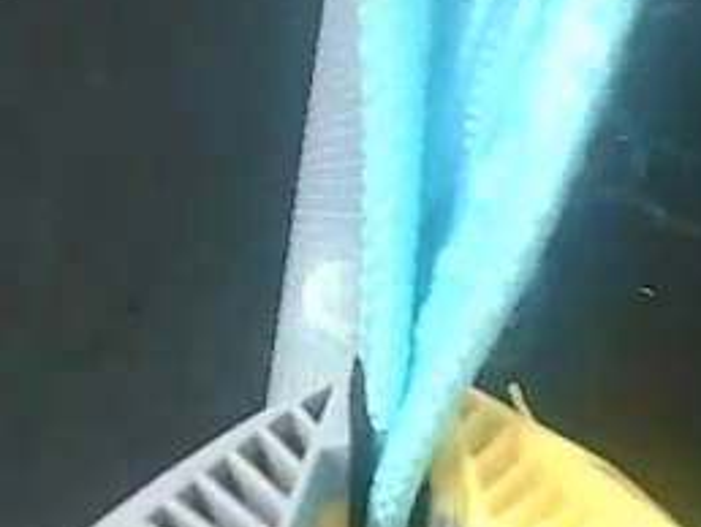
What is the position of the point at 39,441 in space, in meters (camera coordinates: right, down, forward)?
(-0.081, 0.046, 0.343)

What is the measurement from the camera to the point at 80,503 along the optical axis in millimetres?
325

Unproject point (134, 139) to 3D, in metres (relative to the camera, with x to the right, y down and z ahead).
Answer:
(-0.069, -0.040, 0.408)

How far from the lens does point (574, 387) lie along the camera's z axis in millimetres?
302

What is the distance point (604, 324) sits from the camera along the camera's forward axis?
310 mm

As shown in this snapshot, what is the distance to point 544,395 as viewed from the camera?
30.3cm

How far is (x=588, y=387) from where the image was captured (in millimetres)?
301

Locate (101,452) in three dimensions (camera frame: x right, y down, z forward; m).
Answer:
(-0.063, 0.048, 0.333)

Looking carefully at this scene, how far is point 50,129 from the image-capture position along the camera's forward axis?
0.42 m

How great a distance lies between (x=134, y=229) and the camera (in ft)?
1.25

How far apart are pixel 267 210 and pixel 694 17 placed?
0.14 m

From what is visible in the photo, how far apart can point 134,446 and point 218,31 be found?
162 millimetres

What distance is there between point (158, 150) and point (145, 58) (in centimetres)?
4.9

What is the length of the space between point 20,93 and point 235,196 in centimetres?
11.0

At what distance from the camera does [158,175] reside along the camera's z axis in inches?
15.50

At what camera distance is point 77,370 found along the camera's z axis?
35.3 centimetres
